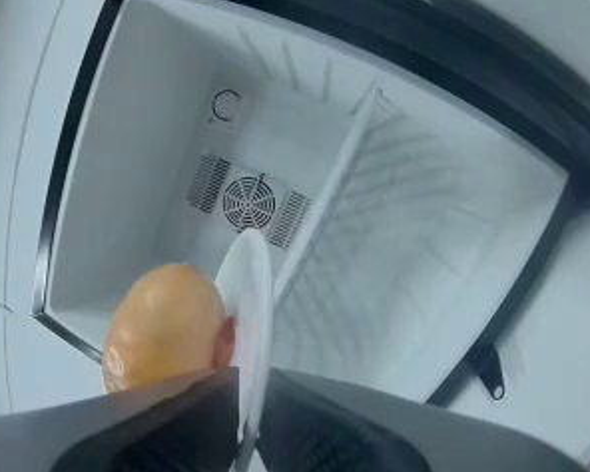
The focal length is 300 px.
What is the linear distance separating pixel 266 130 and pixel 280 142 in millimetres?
27

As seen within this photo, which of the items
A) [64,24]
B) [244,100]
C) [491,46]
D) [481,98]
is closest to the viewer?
[491,46]

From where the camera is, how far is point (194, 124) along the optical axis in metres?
0.42

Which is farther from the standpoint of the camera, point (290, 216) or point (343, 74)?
point (290, 216)

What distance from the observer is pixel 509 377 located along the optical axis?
23.9cm

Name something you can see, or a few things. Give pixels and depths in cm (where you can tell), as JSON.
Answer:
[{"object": "plate", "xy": [250, 315]}, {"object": "food", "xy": [164, 329], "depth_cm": 13.4}]

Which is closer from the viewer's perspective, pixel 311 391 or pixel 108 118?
pixel 311 391

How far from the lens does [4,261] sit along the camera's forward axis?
107.2cm

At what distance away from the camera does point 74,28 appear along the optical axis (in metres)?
0.79

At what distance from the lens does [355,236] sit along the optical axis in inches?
17.72

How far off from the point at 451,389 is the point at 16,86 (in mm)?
1623

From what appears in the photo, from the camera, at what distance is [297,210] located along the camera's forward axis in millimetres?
443

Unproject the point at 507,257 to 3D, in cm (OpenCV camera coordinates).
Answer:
(19.2, 2.1, 24.9)

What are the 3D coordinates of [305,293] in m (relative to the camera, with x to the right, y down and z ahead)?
(0.018, 0.092, 0.477)

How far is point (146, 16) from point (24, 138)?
3.949 ft

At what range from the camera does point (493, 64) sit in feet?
0.54

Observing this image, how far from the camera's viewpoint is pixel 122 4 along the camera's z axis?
0.642ft

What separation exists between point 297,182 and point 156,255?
26.9 cm
